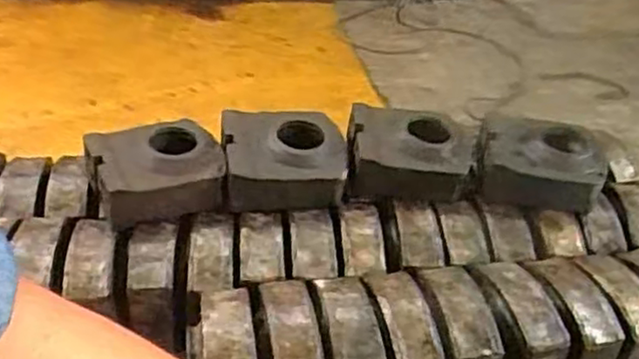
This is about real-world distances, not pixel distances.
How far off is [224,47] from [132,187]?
980 mm

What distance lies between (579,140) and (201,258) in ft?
1.982

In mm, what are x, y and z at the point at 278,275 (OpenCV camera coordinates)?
(-58, 136, 979)

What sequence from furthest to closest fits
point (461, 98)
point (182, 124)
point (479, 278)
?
1. point (461, 98)
2. point (182, 124)
3. point (479, 278)

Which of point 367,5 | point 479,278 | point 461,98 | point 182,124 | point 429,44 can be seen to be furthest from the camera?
point 367,5

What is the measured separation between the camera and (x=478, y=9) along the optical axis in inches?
89.43

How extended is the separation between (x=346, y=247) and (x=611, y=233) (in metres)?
0.414

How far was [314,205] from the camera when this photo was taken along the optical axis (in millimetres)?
1092

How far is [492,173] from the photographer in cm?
108.6

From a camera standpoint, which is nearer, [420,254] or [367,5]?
[420,254]

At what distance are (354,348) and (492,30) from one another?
1498mm

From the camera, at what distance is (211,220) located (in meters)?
1.032

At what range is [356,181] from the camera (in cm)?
107.4

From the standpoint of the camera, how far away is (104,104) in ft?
5.541

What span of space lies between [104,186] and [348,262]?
0.370 metres

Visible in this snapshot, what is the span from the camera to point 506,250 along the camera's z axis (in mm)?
1036

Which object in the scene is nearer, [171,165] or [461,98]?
[171,165]

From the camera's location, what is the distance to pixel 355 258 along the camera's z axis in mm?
1012

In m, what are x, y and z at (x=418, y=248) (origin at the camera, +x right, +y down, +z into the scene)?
(0.145, 0.101, 1.012)

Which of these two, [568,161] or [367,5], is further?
[367,5]

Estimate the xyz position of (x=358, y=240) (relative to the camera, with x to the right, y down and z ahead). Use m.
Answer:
(0.058, 0.092, 1.033)

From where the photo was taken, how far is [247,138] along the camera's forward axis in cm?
109.5

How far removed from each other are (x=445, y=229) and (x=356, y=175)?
0.158 metres
